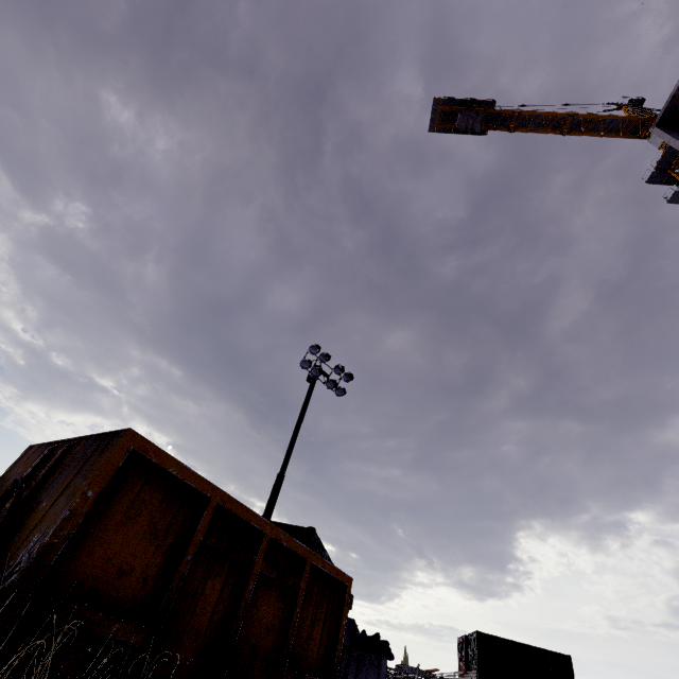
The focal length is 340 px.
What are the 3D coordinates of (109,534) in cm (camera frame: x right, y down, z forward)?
(-160, 136, 236)

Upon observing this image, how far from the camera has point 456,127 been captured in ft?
121

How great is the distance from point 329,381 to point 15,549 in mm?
14338

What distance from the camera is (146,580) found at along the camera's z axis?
8.18 feet

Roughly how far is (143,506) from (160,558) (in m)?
0.43

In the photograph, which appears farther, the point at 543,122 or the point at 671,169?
the point at 543,122

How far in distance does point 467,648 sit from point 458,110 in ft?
165

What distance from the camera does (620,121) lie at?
116 ft

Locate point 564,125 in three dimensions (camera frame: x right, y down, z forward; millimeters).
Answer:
(24446, -23180, 36812)

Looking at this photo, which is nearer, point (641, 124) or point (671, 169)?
point (671, 169)

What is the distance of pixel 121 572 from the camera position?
2371 millimetres

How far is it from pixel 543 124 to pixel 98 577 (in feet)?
161

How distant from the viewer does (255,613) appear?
3.21 metres

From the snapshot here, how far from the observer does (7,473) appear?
125 inches

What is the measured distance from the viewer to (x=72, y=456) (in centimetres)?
271

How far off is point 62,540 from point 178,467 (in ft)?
2.74

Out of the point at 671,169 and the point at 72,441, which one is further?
the point at 671,169

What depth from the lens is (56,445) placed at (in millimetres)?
3035

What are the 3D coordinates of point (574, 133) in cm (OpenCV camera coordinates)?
(2535, -2226, 3662)

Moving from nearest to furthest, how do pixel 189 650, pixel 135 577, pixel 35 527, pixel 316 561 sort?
pixel 35 527, pixel 135 577, pixel 189 650, pixel 316 561

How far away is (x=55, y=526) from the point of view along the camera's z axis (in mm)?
2088

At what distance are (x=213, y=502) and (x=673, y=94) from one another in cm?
2615

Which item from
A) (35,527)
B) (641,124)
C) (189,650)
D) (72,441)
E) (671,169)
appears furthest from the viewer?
(641,124)
